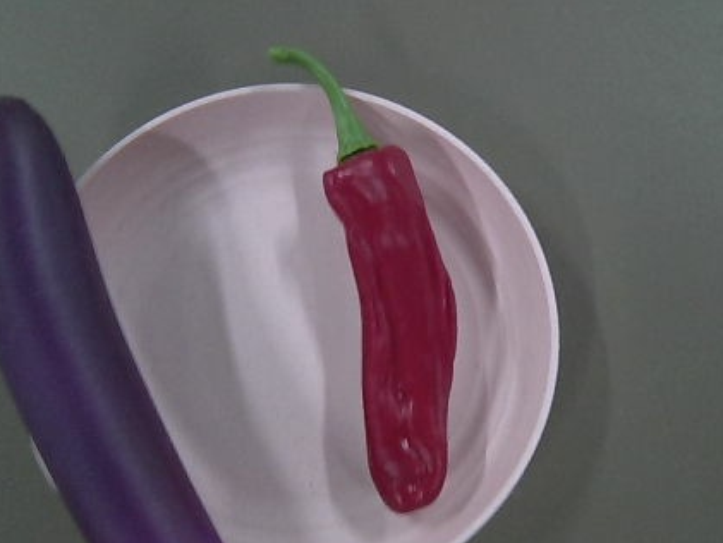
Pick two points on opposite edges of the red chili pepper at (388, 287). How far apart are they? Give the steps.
Real size ≈ 15.4 cm
Edges: (342, 91), (438, 494)
Apparent size = √((438 − 342)² + (494 − 91)²) = 414 px
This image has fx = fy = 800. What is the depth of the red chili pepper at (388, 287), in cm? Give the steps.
Depth = focal length × real size / apparent size = 800 × 15.4 / 414 = 29.8 cm
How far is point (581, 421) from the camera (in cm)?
31.6
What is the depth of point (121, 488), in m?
0.247
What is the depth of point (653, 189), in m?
0.330
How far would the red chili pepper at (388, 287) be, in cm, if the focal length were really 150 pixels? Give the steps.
Depth = focal length × real size / apparent size = 150 × 15.4 / 414 = 5.6 cm
